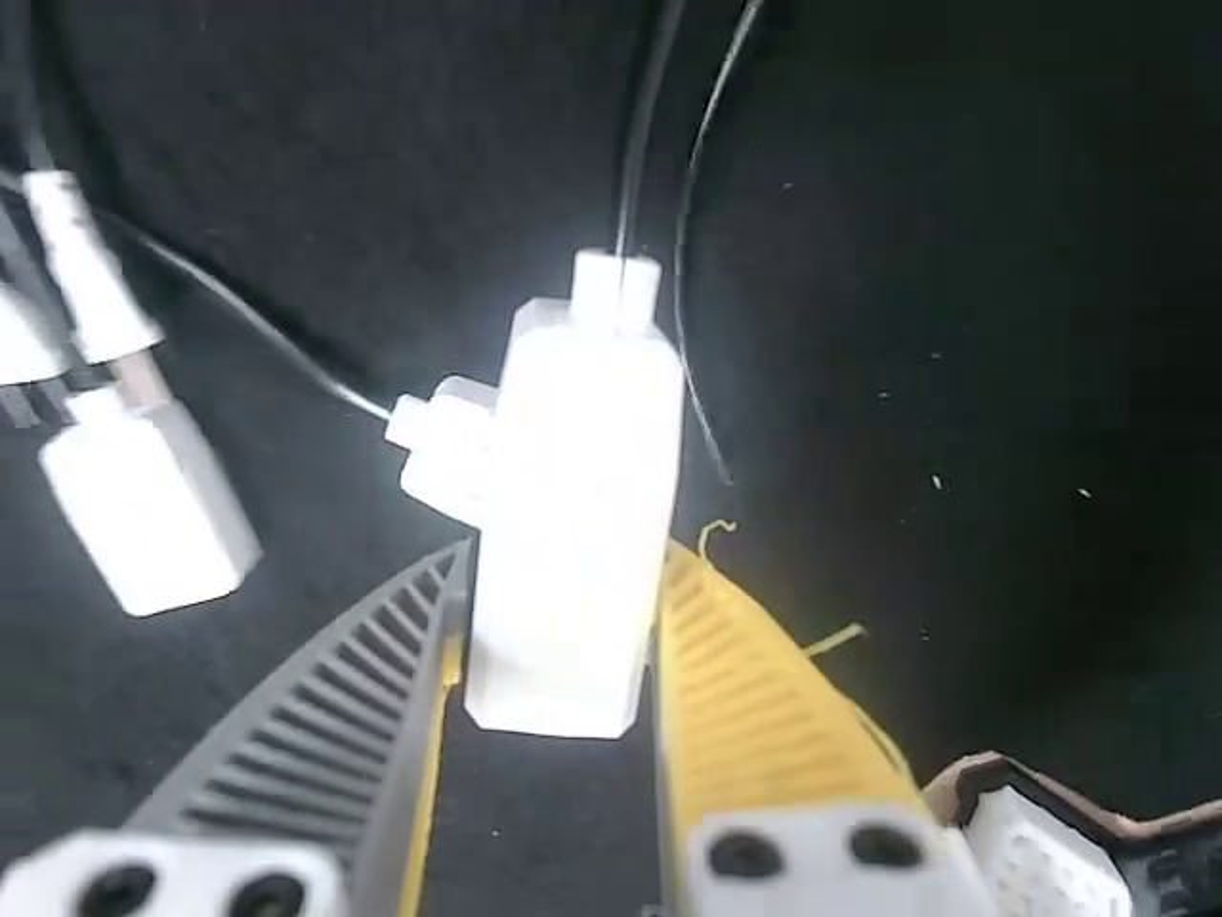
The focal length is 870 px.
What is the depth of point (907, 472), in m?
0.225
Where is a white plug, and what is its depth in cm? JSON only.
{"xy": [142, 491], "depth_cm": 21.3}
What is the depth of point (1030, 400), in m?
0.217
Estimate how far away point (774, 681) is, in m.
0.101
